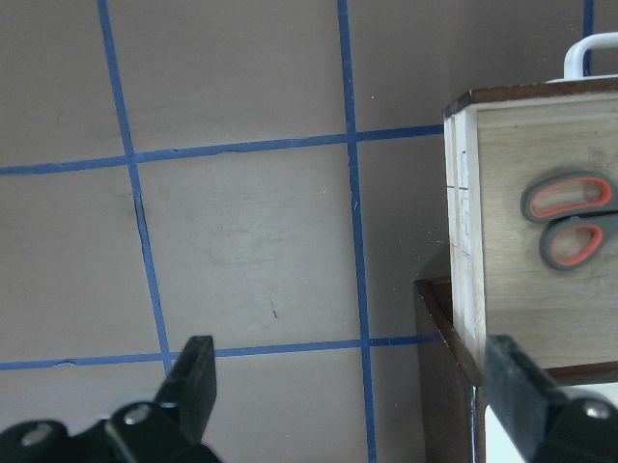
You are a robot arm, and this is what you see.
1. Which sits in front relative to the camera, point column 596, row 220 or point column 11, row 215?
point column 596, row 220
2. What's the additional depth of point column 417, row 24 compared with point column 462, row 208 (millimeters)? Roughly is fine.
105mm
3. Point column 277, row 307 and point column 497, row 422: which one is nearer to the camera?
point column 497, row 422
4. What's the z-distance of point column 67, row 382 from the camera (millimeters)? Roughly is fine.
551mm
5. Straight-line distance, point column 497, row 422 to point column 277, row 307 (millimeters)? Roughly is fine.
281mm
